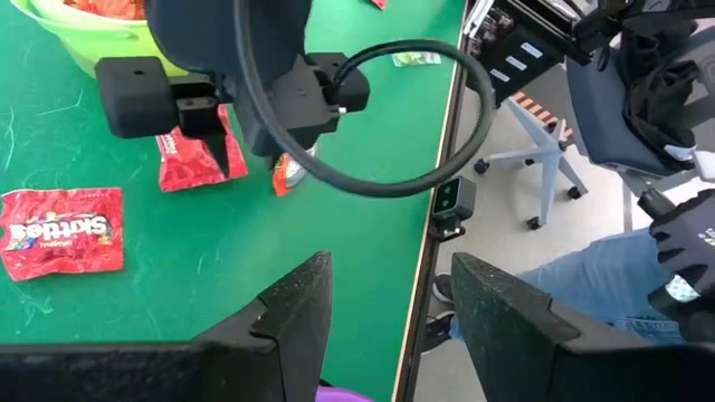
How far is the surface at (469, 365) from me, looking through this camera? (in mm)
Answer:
approximately 1327 mm
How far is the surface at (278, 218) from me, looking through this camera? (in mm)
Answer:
approximately 370 mm
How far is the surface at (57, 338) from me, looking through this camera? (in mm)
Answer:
approximately 274 mm
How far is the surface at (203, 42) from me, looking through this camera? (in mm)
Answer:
approximately 146 mm
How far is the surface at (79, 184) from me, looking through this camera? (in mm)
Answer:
approximately 308 mm
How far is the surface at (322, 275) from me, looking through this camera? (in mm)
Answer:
approximately 88 mm
